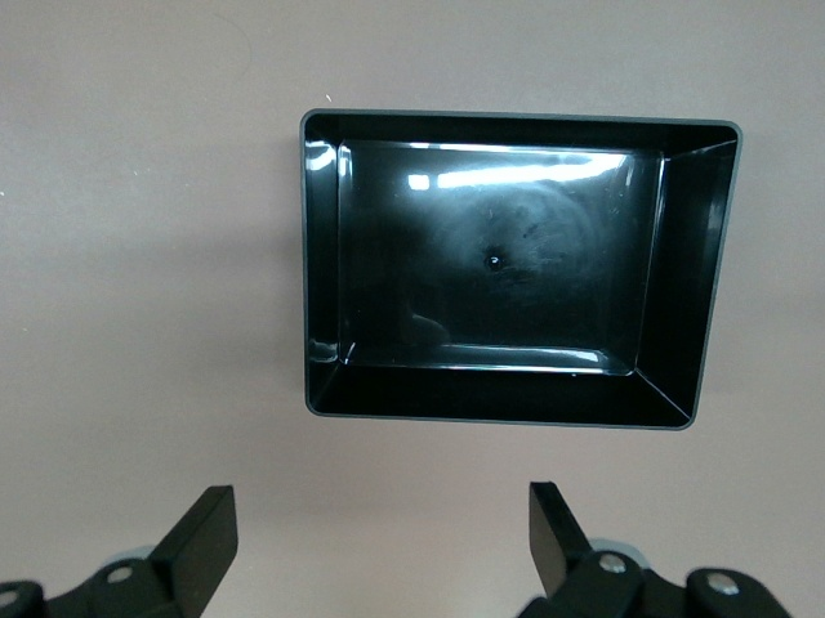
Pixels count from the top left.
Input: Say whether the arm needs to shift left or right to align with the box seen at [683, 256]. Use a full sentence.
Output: Compared with the jaws, the box seen at [683, 256] is off to the right.
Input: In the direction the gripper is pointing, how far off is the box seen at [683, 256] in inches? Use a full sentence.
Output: The along-axis distance from the fingertips to the box seen at [683, 256] works out to 10.8 inches.
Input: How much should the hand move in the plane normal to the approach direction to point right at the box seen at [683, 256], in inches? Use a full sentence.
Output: The sideways and vertical offset from the gripper's axis to the box seen at [683, 256] is 9.7 inches right and 3.0 inches up.
